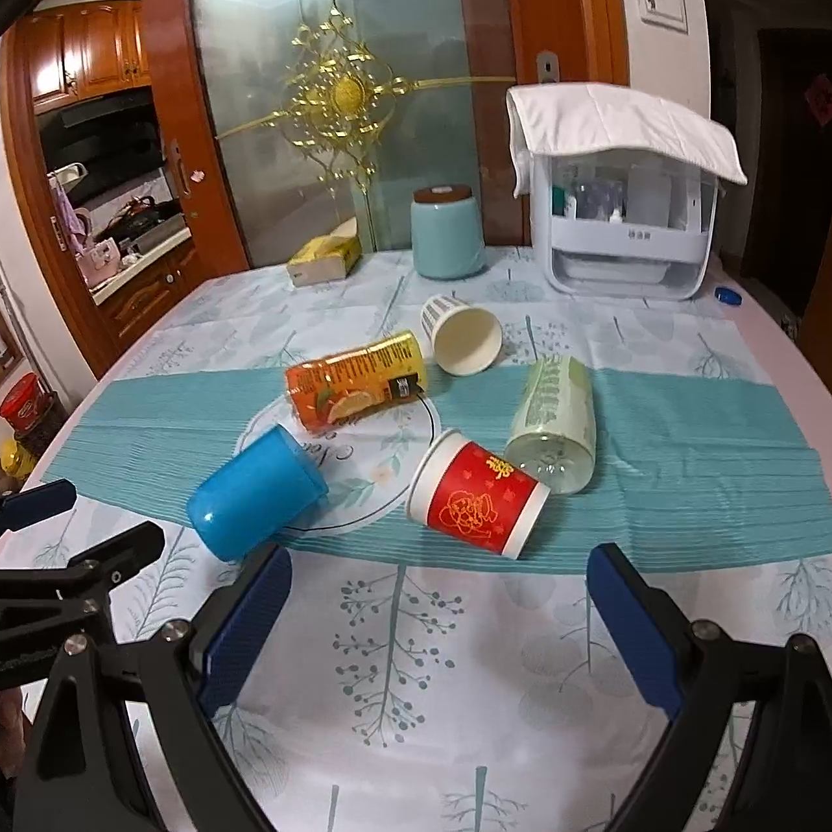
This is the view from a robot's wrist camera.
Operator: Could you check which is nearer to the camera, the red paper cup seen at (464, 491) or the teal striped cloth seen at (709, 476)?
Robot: red paper cup
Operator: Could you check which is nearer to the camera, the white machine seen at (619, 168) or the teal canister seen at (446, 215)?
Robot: white machine
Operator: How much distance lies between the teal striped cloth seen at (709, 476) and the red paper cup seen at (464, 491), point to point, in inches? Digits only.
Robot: 8.6
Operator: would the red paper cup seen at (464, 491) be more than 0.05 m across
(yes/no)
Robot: yes
